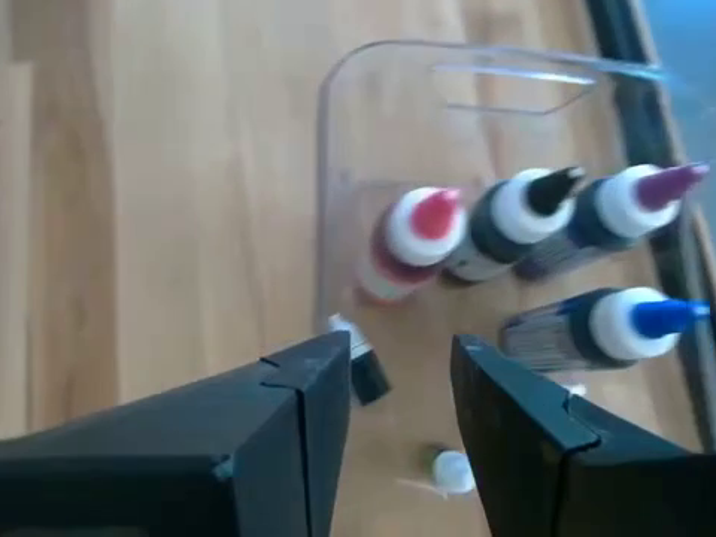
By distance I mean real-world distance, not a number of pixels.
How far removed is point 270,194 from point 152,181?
65 millimetres

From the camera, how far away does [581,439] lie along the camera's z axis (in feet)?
0.198

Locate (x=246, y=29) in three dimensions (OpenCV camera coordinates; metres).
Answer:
(-0.069, -0.148, 0.298)

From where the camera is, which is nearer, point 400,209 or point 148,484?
point 148,484

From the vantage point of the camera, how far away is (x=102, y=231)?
0.259 meters

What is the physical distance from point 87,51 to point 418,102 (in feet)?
0.652

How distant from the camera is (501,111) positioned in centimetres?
30.9

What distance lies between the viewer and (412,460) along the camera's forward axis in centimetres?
25.4

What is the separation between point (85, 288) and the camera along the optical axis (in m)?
0.252

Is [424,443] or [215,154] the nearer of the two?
[424,443]

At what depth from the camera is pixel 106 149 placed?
26.9cm

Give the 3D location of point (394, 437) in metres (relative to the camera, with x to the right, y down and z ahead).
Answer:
(0.019, 0.090, 0.255)

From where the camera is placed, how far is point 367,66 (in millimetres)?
304

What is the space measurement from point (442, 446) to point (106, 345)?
183mm

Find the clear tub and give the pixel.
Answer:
[367,164]

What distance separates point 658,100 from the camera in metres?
0.315

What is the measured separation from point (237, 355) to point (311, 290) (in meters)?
0.052

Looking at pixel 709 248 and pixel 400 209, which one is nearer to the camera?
pixel 400 209
